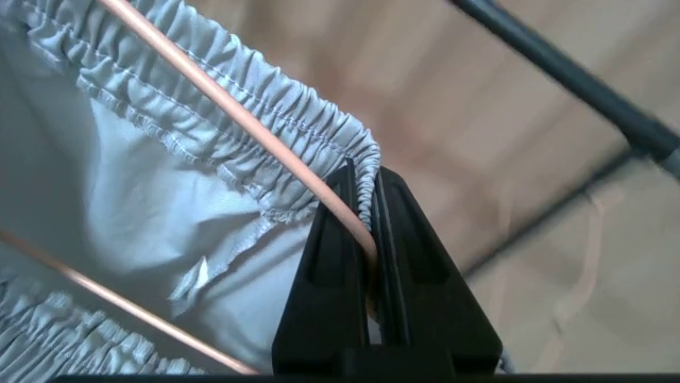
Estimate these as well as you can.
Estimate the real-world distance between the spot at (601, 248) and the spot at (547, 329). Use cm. 26.6
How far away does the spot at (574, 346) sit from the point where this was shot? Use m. 0.854
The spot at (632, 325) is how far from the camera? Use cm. 77.2
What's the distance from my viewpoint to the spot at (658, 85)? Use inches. 21.9
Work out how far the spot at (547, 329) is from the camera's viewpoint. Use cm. 85.0
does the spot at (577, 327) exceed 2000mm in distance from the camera No
